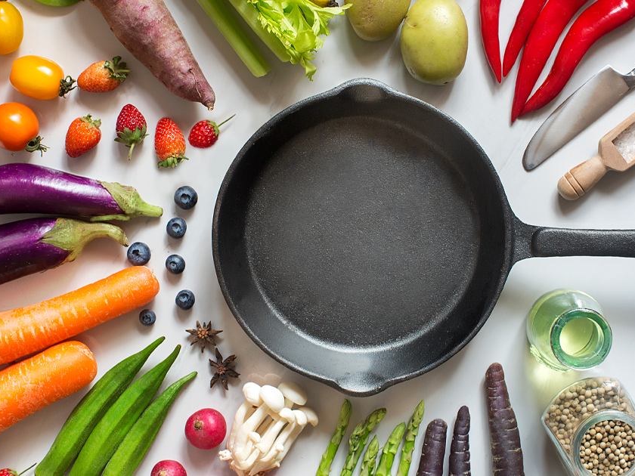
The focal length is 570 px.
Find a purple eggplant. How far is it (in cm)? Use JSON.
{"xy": [55, 194], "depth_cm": 37.7}
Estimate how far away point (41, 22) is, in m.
0.402
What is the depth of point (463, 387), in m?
0.408
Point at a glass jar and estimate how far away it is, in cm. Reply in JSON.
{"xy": [568, 331], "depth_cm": 38.1}
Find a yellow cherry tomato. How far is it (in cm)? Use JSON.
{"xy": [39, 78], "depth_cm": 38.5}
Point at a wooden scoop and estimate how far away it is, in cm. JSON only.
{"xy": [613, 155], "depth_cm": 37.9}
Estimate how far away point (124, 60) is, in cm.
40.4
